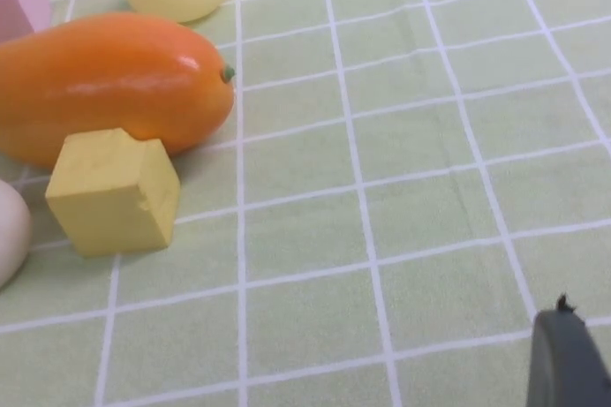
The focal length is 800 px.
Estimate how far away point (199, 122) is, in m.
0.34
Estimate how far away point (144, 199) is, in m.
0.30
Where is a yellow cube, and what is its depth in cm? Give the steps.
Location: (115, 180)
Edges: (46, 198), (180, 185)
Apparent span = sqrt((180 - 46)**2 + (198 - 185)**2) = 135 px
Actual span ~ 5.4 cm
Distance from the camera = focal length * actual span / apparent span = 800 * 5.4 / 135 = 32.0 cm
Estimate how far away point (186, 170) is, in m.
0.35
